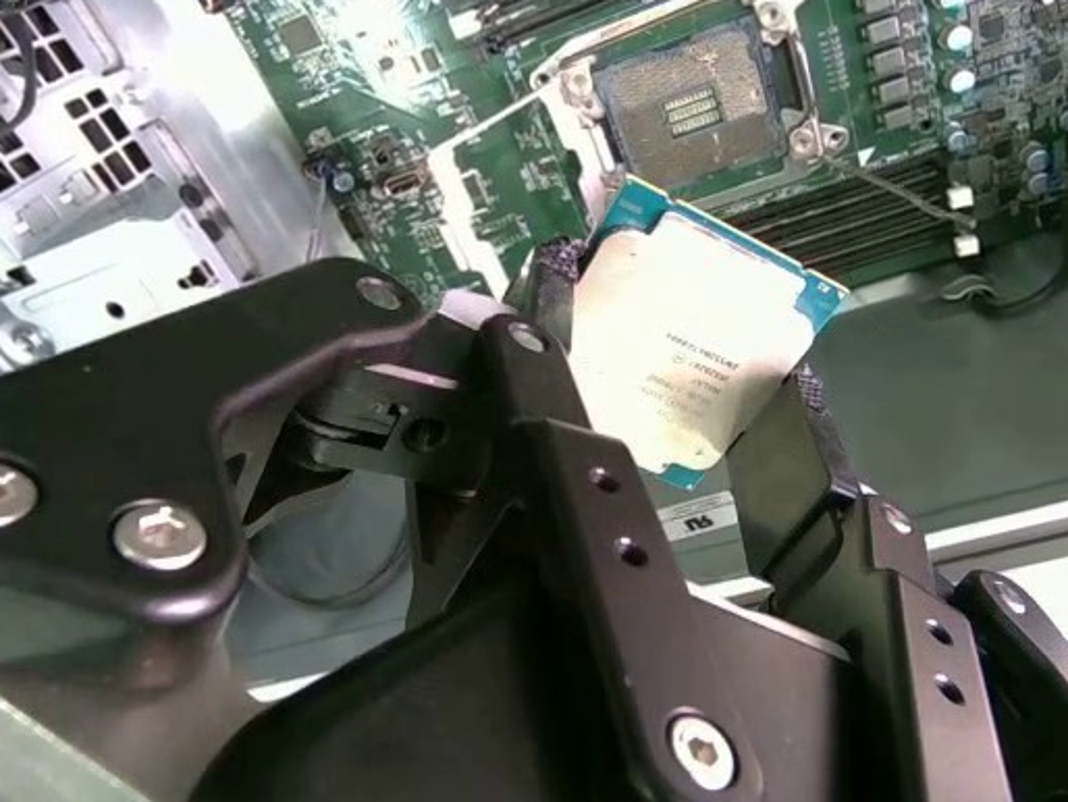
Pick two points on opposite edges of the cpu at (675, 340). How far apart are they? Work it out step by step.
Actual span ≈ 4.1 cm
Endpoints: (574, 286), (771, 392)
Span in the image = sqrt((771 - 574)^2 + (392 - 286)^2) = 224 px
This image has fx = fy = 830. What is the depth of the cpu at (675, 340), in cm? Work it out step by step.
Distance = focal length * actual span / span in the image = 830 * 4.1 / 224 = 15.2 cm
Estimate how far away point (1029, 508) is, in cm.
22.4
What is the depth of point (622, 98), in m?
0.294
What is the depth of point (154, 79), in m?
0.312
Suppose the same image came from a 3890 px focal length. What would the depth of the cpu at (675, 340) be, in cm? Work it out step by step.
Distance = focal length * actual span / span in the image = 3890 * 4.1 / 224 = 71.2 cm
